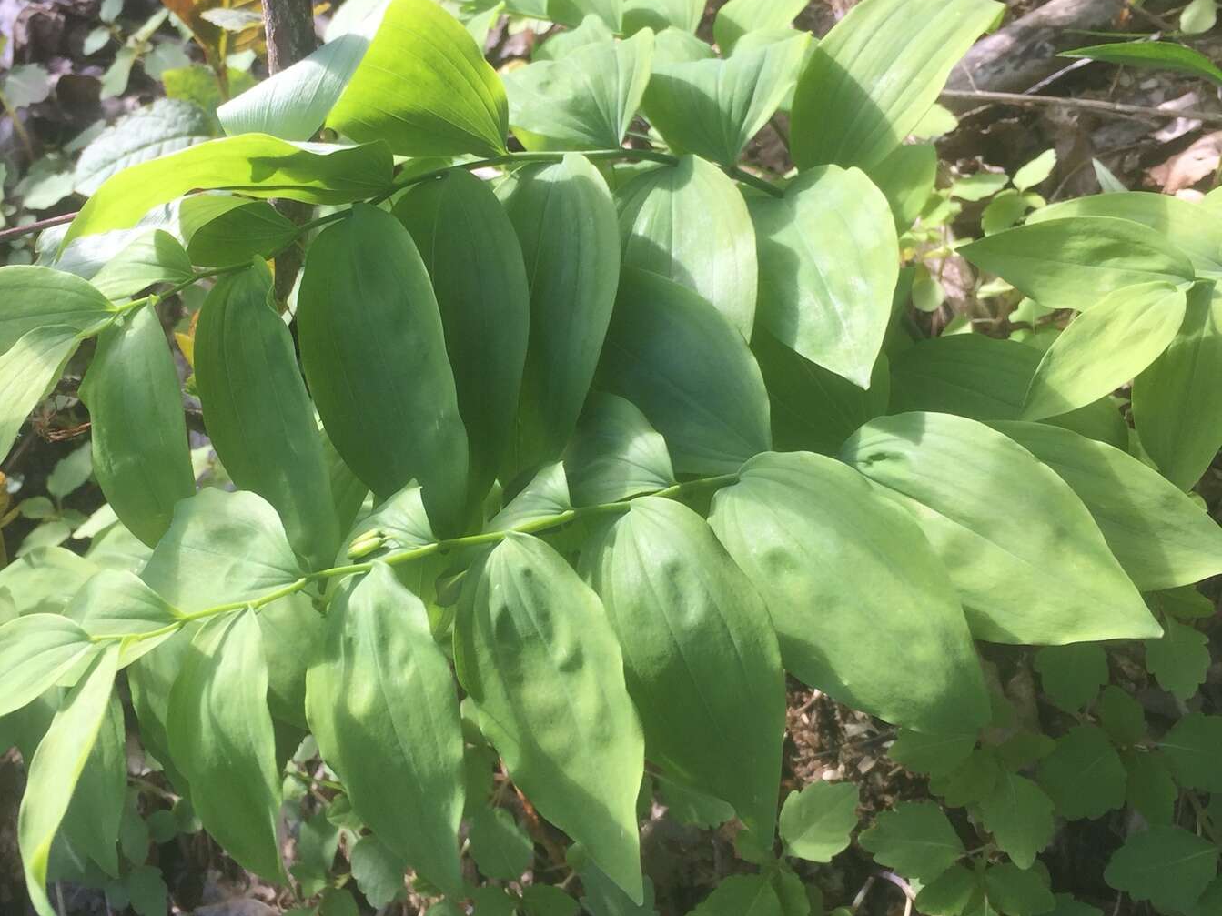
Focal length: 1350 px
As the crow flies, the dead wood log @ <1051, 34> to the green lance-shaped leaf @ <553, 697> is 0.477m.
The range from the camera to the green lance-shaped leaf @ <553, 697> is 0.324m.
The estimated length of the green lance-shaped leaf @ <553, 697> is 0.093m.
